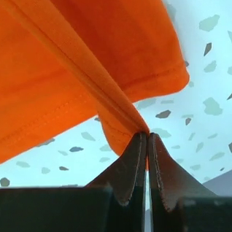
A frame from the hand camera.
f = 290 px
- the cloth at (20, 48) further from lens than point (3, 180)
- no
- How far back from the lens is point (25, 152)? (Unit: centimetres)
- 24.2 centimetres
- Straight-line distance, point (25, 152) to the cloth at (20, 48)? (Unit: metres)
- 0.098 metres
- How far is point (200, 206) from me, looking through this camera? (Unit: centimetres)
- 3.2 centimetres
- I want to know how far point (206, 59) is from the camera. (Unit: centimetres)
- 19.9 centimetres
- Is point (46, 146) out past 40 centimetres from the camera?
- no
